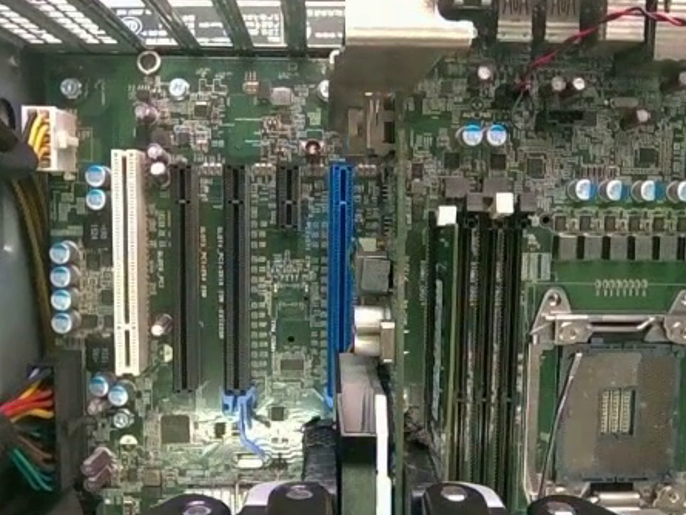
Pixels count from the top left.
### How far does the gpu at pixel column 364, row 481 lie from the point of view of this shot? I need it in mm.
127

### Compute the depth of the CPU socket at pixel column 617, row 409 in camera coordinates. I need it in mm.
253

### What's the depth to the green motherboard at pixel column 289, row 327? I need it in mm.
245

### Does the spot at column 281, row 404 lie farther from the camera than the spot at column 131, row 13?
yes

### What's the range from the camera to the spot at column 158, row 364? I need it in mm.
242

### From this vantage point, how far off is the spot at column 136, row 312? I need it in mm.
229

### Does the camera see the spot at column 418, row 498 from a shorter distance than the spot at column 642, row 384?
yes

### the camera and the spot at column 538, row 119 more than 200 millimetres apart?
yes

